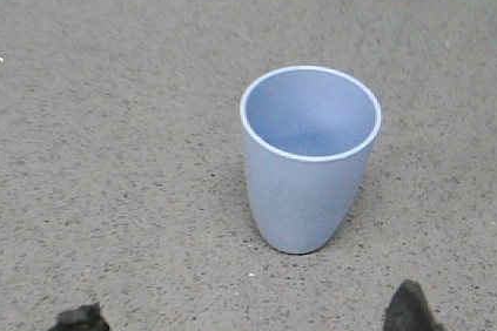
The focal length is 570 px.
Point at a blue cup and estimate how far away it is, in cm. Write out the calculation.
Pixel: (310, 117)
Endpoints: (307, 66), (321, 245)
Apparent size = √((321 − 307)² + (245 − 66)²) = 180 px
Actual size ≈ 11.3 cm
Distance from the camera = focal length × actual size ÷ apparent size = 570 × 11.3 ÷ 180 = 35.8 cm
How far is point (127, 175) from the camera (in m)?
0.43
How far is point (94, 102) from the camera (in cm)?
47.7
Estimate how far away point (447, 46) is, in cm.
53.8
